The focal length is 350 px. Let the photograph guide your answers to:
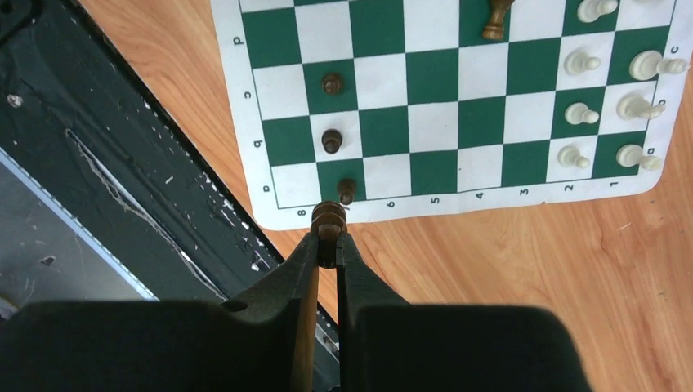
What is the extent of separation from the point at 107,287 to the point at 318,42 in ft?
0.940

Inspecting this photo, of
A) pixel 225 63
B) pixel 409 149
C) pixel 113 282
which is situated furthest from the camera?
pixel 113 282

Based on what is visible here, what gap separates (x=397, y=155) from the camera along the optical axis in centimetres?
27.8

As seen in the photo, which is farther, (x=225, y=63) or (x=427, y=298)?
(x=427, y=298)

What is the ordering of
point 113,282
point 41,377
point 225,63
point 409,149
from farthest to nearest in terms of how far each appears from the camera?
point 113,282 → point 409,149 → point 225,63 → point 41,377

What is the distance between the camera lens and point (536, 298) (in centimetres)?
33.2

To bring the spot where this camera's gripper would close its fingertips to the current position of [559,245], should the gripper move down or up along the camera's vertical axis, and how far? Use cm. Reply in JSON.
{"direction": "down", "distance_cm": 2.6}

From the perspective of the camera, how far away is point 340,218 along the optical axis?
15.5cm

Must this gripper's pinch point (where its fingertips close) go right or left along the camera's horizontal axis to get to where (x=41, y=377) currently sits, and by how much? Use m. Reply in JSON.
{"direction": "left", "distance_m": 0.020}

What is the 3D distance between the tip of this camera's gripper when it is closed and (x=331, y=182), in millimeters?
140

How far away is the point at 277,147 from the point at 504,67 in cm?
17.8

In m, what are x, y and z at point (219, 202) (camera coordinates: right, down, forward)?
(-0.104, 0.007, 0.294)

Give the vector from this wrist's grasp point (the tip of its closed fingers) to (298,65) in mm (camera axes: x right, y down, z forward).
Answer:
(-26, -112, 103)

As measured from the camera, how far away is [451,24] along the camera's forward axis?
242 millimetres

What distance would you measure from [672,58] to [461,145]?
159mm

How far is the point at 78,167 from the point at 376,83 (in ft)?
0.797

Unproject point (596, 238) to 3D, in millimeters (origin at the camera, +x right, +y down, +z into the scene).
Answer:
(224, 40, 308)

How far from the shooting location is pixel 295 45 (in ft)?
0.811

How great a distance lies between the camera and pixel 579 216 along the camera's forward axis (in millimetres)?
300

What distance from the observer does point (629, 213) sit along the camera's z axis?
0.299m

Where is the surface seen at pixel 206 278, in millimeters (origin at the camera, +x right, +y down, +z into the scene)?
(-124, 76, 318)

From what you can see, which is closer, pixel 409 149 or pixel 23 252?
pixel 409 149

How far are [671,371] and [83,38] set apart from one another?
0.616 m

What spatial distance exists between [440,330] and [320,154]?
250 mm

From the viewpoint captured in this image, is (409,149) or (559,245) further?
(559,245)

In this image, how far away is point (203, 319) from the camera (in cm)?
3.3

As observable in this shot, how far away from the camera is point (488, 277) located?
323 mm
